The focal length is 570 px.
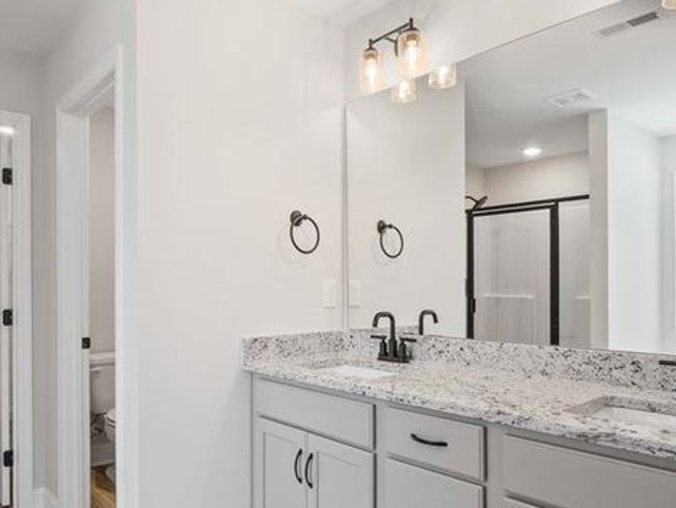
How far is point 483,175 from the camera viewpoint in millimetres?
2247

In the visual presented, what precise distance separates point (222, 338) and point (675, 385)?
5.02ft

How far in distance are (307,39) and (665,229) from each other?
1.66 metres

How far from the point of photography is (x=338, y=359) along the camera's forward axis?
247 cm

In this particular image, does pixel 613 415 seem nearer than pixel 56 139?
Yes

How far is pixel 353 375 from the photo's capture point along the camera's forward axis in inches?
83.1

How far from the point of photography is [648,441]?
4.00 feet

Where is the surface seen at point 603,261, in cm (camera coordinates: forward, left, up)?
(192, -86, -3)

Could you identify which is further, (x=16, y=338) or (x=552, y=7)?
(x=16, y=338)

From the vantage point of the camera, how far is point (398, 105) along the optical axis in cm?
256

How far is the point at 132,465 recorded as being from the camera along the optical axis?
6.53 ft

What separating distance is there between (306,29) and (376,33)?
31 cm

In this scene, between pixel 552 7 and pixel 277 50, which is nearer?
pixel 552 7

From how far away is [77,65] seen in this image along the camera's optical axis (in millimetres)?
2568

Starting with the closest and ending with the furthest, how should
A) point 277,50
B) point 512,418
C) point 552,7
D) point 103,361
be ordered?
point 512,418 → point 552,7 → point 277,50 → point 103,361

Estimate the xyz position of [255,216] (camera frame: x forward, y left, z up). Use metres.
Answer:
(2.36, 0.35, 0.15)

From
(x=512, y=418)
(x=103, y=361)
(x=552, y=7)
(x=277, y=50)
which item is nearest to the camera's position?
(x=512, y=418)

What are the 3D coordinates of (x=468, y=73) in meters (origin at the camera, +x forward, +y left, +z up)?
(2.27, -0.49, 0.68)

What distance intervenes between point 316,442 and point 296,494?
249 mm

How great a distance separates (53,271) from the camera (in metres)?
2.81

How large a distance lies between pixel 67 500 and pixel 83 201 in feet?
4.79

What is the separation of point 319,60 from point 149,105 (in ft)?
2.98

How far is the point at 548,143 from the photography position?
2.09 metres
